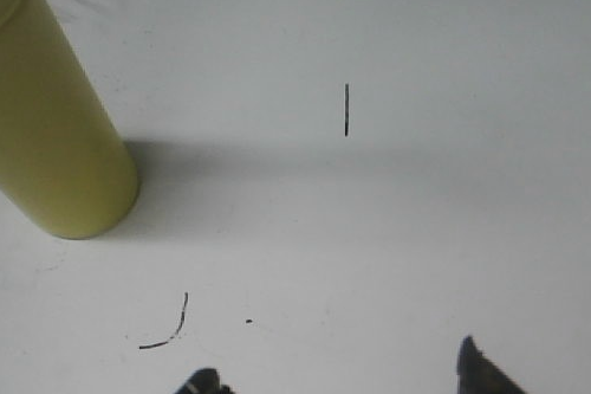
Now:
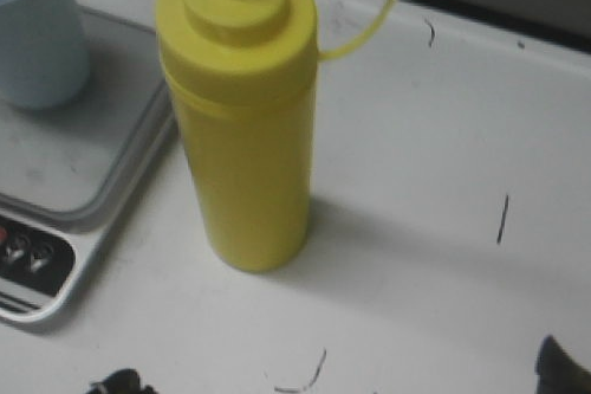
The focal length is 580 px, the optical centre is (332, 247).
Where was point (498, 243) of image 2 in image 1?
[346, 135]
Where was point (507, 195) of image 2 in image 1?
[346, 84]
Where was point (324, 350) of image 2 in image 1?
[185, 294]
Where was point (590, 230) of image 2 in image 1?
[434, 97]
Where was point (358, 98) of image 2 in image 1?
[166, 24]
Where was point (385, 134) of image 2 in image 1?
[203, 54]
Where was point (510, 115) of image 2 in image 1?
[330, 2]
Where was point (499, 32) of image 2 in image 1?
out of view
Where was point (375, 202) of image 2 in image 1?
[207, 129]
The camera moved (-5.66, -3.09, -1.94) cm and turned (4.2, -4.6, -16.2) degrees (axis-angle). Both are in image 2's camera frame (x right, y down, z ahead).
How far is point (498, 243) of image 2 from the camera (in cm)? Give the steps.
In image 1: (346, 135)
Lens distortion: small
With the camera's turn undone = (346, 135) rotated by (-4.2, 4.6, 16.2) degrees = (416, 192)
Shift in x = 416 − 498 = -82 px
Pixels from centre = 416 − 332 = 84 px
Depth = (focal length × move right − pixels from centre × move ahead) / shift = (580 × (-5.66) − 84 × (-1.94)) / (-82) = (-3282.8 − (-162.96)) / (-82) = -3119.84 / (-82) = 38.0 cm
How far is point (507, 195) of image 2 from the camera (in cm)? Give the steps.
In image 1: (346, 84)
Lens distortion: small
With the camera's turn undone = (346, 84) rotated by (-4.2, 4.6, 16.2) degrees = (430, 144)
Shift in x = 430 − 507 = -77 px
Pixels from centre = 430 − 332 = 98 px
Depth = (focal length × move right − pixels from centre × move ahead) / shift = (580 × (-5.66) − 98 × (-1.94)) / (-77) = (-3282.8 − (-190.12)) / (-77) = -3092.68 / (-77) = 40.2 cm
